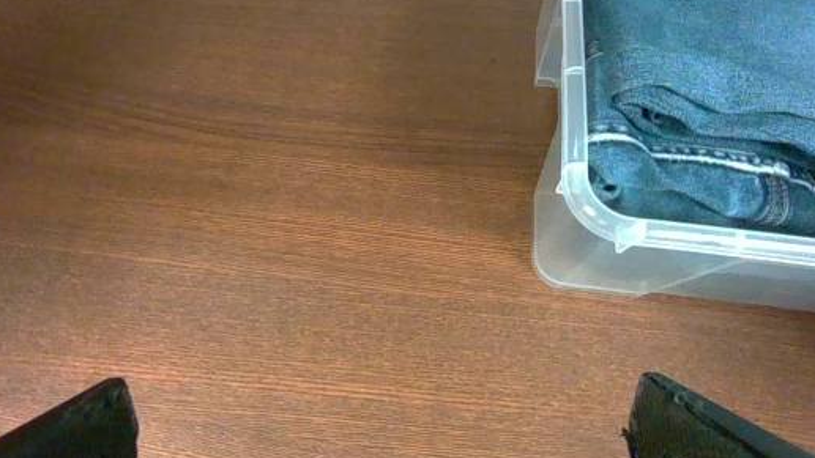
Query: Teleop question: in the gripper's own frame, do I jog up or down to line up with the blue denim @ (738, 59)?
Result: Up.
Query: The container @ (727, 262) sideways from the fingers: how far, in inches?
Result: Right by 6.5 in.
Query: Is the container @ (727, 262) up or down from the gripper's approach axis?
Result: Down.
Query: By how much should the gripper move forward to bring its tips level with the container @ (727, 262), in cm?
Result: ~14.3 cm.
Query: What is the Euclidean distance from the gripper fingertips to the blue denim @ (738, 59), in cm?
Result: ~27.9 cm.
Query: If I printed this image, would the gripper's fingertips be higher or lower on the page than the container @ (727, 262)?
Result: Lower.
